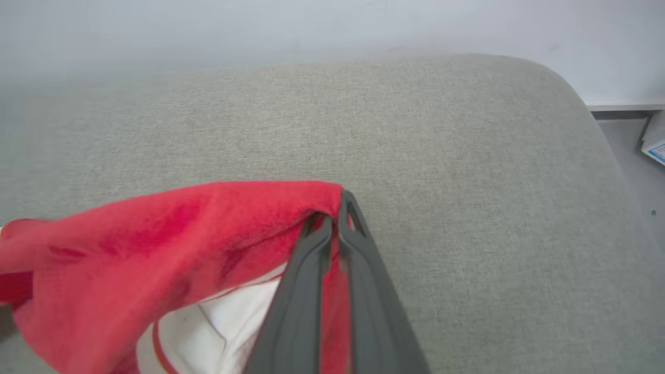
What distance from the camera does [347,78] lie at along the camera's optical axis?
0.931 feet

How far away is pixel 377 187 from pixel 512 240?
0.380 ft

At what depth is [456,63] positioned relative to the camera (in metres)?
0.30

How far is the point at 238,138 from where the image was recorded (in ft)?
0.79

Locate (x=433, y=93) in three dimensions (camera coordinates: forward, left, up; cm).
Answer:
(27.1, -11.1, 9.7)

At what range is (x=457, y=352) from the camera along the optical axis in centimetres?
16.7

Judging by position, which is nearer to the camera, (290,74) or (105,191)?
(105,191)

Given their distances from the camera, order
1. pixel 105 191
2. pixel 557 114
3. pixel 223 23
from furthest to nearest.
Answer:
1. pixel 223 23
2. pixel 557 114
3. pixel 105 191

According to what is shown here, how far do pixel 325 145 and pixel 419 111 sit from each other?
105 millimetres

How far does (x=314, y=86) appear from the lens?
0.905 feet

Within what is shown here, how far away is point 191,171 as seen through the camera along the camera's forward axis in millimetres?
224

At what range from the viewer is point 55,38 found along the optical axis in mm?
394

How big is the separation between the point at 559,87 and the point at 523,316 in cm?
26.4

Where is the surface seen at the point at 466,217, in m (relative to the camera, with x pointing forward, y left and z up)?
(0.207, -0.112, -0.028)

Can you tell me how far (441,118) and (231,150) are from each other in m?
0.21

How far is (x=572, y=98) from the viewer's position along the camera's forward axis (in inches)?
10.73

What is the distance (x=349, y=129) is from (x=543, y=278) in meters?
0.20

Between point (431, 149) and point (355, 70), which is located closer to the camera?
point (431, 149)

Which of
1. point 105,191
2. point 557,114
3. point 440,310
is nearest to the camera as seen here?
point 440,310

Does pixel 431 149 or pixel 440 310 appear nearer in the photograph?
pixel 440 310

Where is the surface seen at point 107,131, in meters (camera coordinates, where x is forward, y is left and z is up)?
(0.252, 0.229, 0.054)

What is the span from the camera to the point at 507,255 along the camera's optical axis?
19.5cm

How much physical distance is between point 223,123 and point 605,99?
888mm
